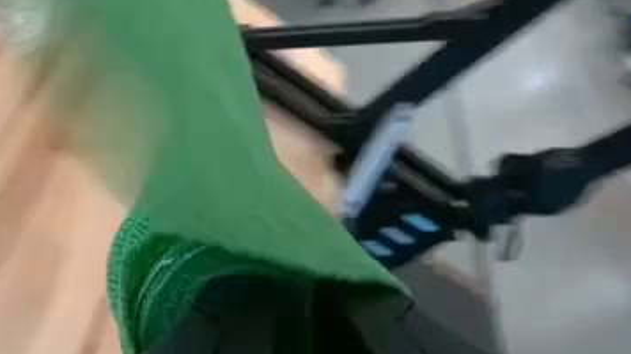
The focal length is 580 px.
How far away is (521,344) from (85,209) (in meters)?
2.33

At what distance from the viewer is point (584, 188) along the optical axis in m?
0.79

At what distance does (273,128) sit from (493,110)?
2993 millimetres

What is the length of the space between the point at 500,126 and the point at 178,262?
3.52 metres

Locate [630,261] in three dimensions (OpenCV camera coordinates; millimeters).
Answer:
(1811, 488, 3687)

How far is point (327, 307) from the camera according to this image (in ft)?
0.26

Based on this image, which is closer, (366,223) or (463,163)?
(366,223)

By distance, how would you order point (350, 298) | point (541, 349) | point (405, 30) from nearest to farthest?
1. point (350, 298)
2. point (405, 30)
3. point (541, 349)

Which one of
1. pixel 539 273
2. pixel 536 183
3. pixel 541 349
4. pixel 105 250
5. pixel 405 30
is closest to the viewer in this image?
pixel 105 250

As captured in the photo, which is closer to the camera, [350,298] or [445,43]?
[350,298]

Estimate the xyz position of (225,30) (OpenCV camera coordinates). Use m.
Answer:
(-0.017, -0.028, 0.109)

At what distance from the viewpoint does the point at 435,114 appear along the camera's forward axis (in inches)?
117.36

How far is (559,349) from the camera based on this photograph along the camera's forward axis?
2.63 meters

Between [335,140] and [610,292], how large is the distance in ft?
9.86

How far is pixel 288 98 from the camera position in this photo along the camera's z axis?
0.73m

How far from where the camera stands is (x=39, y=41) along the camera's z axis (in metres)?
0.52

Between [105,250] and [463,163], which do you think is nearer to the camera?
[105,250]

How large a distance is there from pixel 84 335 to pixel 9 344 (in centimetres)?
5.6

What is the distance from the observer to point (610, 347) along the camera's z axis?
9.728 feet

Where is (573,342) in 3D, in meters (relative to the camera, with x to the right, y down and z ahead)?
(1.113, 0.726, 2.743)

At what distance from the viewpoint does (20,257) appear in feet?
1.33

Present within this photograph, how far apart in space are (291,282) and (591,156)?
0.75 metres

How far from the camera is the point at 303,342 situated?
90 mm
